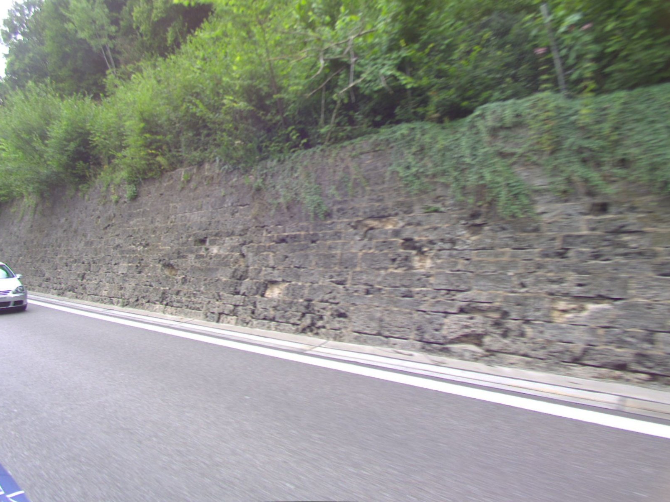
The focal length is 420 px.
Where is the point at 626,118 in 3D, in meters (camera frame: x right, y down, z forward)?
(3.38, -1.50, 5.05)

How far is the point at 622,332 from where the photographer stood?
4.61 metres

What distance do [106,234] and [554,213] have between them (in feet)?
44.0

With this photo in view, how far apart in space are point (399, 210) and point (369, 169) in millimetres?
1060

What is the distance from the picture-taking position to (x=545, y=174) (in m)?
5.50

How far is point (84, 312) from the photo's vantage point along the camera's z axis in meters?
11.0

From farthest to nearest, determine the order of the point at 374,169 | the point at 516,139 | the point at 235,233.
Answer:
the point at 235,233 → the point at 374,169 → the point at 516,139

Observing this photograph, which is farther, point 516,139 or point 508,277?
point 516,139

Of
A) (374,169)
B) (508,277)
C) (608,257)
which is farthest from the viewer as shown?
(374,169)

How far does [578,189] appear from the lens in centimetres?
528

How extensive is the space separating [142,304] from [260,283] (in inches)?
190

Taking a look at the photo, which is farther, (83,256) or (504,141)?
(83,256)

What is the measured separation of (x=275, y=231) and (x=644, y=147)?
19.2 feet

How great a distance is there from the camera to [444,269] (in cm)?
600

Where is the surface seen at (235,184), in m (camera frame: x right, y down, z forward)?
(-2.32, -1.50, 9.63)

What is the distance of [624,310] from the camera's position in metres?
4.66

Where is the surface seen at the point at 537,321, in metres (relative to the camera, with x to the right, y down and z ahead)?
(2.41, 0.82, 5.13)

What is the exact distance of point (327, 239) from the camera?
7481 mm

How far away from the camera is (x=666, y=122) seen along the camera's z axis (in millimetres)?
4786

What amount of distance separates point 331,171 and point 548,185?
3671 mm

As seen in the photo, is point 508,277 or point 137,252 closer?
point 508,277

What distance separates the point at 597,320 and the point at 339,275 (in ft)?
12.1

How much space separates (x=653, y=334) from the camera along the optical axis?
178 inches
